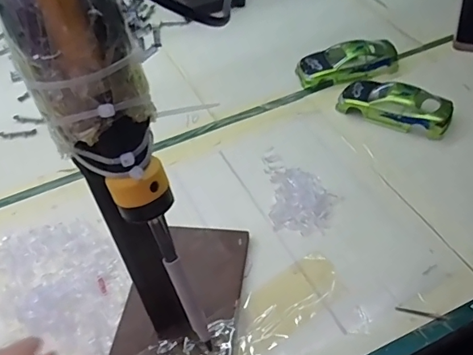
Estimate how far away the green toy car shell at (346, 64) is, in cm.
59.8
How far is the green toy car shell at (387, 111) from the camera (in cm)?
54.3
